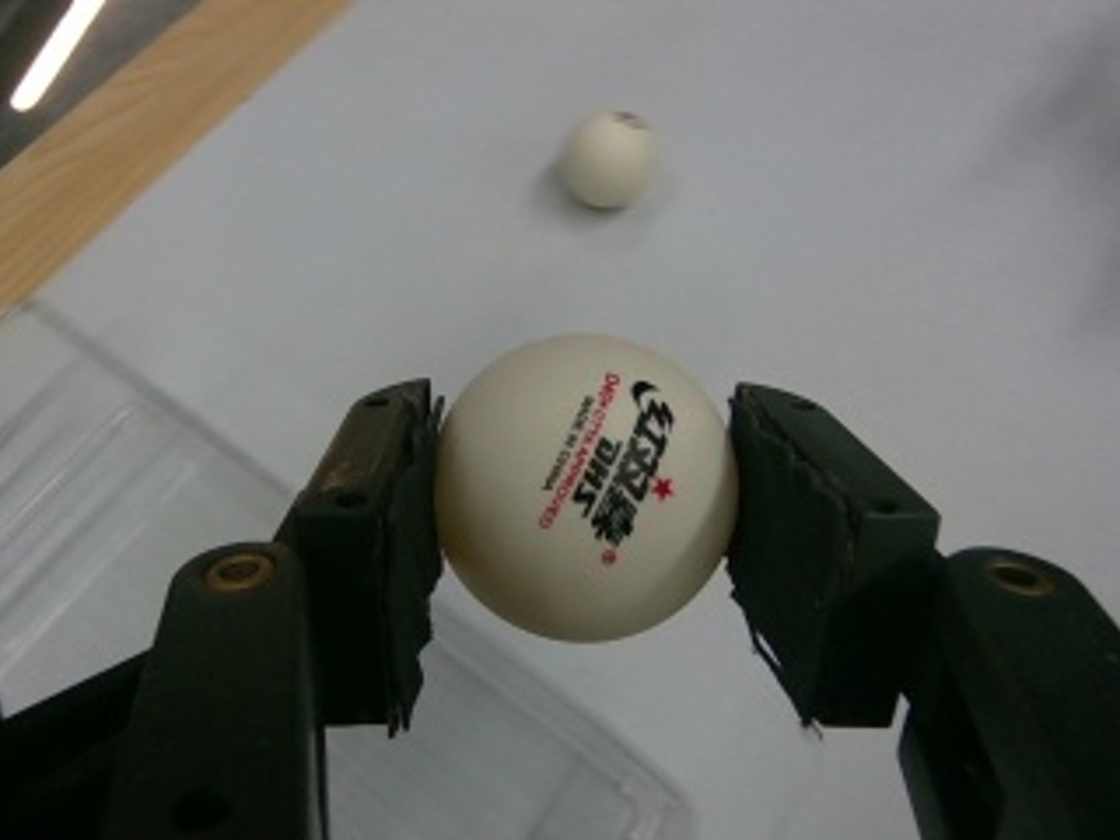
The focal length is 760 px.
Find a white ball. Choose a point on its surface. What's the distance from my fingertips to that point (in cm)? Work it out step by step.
Where the fingertips would meet: pixel (575, 471), depth ≈ 11.4 cm
White ball: pixel (607, 166), depth ≈ 31.0 cm
Ahead = object depth - fingertip depth = 31.0 - 11.4 = 19.6 cm
Right of the fingertips ≈ 3.0 cm
Down from the fingertips ≈ -11.2 cm
Total distance = √(ahead² + right² + down²) = √(19.6² + 3.0² + (-11.2)²) = 22.8 cm
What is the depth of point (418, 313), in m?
0.323
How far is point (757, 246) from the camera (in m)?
0.328
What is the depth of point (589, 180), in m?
0.315
